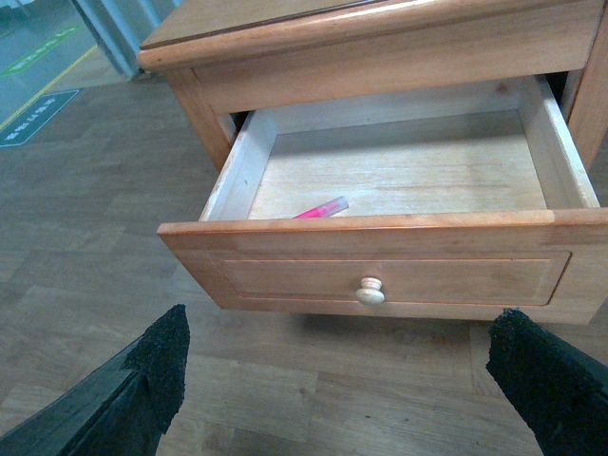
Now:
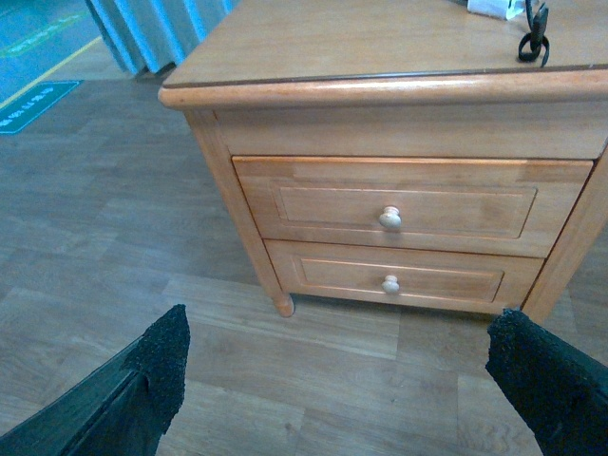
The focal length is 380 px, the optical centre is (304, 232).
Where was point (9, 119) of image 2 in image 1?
[16, 132]
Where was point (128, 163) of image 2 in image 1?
[131, 160]
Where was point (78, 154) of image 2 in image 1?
[82, 157]
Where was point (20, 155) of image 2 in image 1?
[28, 164]
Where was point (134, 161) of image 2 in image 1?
[136, 158]
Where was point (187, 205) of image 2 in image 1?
[190, 193]
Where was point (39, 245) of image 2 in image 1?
[52, 245]
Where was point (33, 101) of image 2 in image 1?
[37, 113]
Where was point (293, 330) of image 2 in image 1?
hidden
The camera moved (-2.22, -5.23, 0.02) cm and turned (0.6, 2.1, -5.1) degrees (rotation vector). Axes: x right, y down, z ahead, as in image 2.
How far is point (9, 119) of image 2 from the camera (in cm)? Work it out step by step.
In image 1: (16, 132)
Lens distortion: small
Corrected for the turn = (16, 132) rotated by (-0.6, -2.1, 5.1) degrees = (5, 107)
Shift in y = 107 - 119 = -12 px
Pixels from centre = 107 - 232 = -125 px
Depth = (focal length * move down - pixels from centre * move ahead) / shift = (380 * (-5.23) - (-125) * 0.02) / (-12) = (-1987.4 - (-2.5)) / (-12) = -1984.9 / (-12) = 165.4 cm
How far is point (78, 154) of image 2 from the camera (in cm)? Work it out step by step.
In image 1: (82, 157)
Lens distortion: small
Corrected for the turn = (82, 157) rotated by (-0.6, -2.1, 5.1) degrees = (71, 139)
Shift in y = 139 - 154 = -15 px
Pixels from centre = 139 - 232 = -93 px
Depth = (focal length * move down - pixels from centre * move ahead) / shift = (380 * (-5.23) - (-93) * 0.02) / (-15) = (-1987.4 - (-1.86)) / (-15) = -1985.54 / (-15) = 132.4 cm
